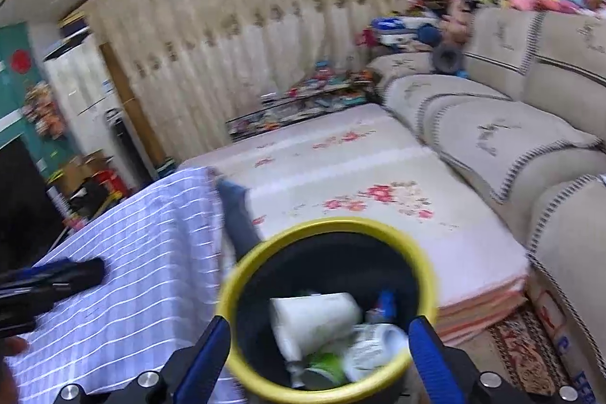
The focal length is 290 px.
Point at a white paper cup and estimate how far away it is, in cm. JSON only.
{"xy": [307, 322], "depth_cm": 32.1}
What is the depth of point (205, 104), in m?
2.371
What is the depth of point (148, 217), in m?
0.404
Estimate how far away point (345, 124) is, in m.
1.896
